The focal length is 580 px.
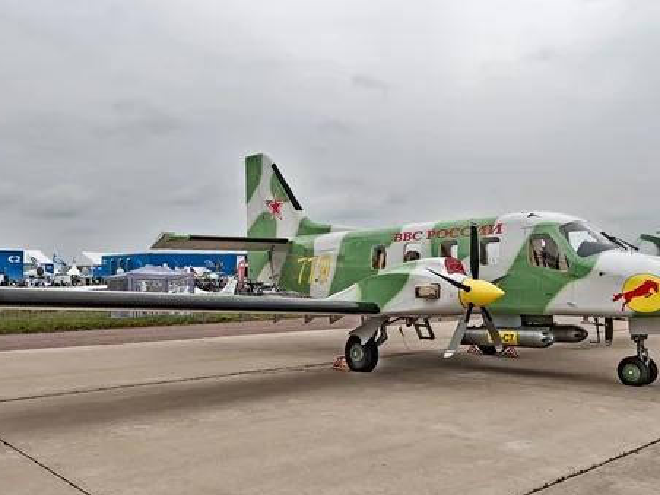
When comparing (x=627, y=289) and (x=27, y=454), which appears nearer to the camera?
(x=27, y=454)

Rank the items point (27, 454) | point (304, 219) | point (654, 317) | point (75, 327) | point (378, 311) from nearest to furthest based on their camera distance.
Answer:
1. point (27, 454)
2. point (654, 317)
3. point (378, 311)
4. point (304, 219)
5. point (75, 327)

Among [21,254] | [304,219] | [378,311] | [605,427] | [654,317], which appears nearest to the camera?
[605,427]

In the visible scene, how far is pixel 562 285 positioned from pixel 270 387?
5.22m

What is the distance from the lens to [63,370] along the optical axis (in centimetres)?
1151

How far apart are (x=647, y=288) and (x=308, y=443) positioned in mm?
5970

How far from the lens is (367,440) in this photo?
20.4 feet

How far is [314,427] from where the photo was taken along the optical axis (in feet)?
22.3

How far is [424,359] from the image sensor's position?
12992mm

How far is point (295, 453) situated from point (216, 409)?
8.03 feet

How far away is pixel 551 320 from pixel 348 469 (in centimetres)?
697

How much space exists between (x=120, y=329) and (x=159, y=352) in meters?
7.30

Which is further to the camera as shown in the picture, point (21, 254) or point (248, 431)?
point (21, 254)

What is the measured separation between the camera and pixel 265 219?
1657 cm

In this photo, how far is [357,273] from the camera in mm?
13144

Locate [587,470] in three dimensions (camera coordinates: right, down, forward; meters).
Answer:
(2.30, 2.00, 5.15)

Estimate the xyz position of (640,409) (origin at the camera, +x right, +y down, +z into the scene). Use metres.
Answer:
(4.13, 2.16, 7.69)

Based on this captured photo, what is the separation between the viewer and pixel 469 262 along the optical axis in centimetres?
1096

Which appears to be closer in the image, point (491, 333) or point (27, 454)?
point (27, 454)

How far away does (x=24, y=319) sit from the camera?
22.1 meters

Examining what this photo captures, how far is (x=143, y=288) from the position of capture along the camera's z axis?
2617 cm

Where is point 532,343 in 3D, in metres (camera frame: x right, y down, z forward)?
(3.53, 1.69, 10.09)

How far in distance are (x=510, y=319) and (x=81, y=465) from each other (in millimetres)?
7898
